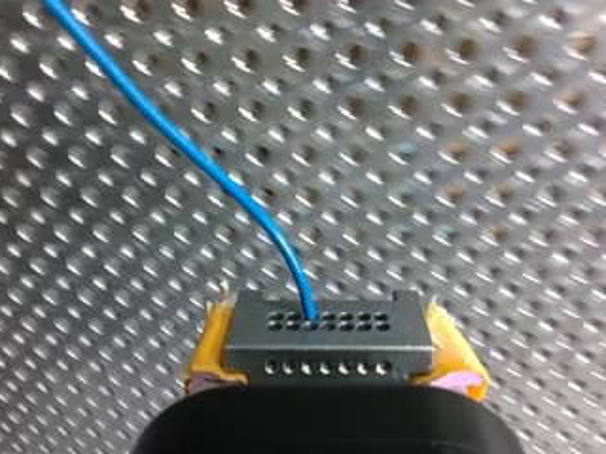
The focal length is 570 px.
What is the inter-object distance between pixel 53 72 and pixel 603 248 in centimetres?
24.1

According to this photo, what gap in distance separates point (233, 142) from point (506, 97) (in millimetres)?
110

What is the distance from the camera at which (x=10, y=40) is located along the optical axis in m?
0.233

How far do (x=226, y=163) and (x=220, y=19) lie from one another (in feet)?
0.193

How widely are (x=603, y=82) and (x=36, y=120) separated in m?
0.227

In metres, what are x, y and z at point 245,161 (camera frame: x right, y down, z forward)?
(-0.025, -0.028, 0.245)

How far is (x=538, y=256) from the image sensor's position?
248 mm

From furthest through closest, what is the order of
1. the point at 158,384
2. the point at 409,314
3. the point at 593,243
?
the point at 158,384
the point at 593,243
the point at 409,314

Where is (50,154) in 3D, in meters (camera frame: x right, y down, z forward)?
(-0.112, -0.032, 0.258)

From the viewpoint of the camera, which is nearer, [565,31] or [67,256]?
[565,31]

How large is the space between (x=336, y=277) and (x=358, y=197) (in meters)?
0.045

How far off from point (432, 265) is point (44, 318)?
8.28 inches

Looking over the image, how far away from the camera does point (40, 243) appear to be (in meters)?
0.287

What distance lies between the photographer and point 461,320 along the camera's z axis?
10.78 inches

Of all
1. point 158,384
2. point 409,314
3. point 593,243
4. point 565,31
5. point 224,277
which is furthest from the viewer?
point 158,384

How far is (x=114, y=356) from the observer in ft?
1.063

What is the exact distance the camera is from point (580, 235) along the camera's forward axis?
239mm

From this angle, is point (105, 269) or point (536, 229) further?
point (105, 269)

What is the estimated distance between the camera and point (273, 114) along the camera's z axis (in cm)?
23.2

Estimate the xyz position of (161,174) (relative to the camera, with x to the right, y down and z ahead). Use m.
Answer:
(-0.062, -0.023, 0.255)

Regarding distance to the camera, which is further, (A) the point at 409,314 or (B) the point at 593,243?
(B) the point at 593,243

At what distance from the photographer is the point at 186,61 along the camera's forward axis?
8.92 inches

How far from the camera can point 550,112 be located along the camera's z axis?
0.702ft
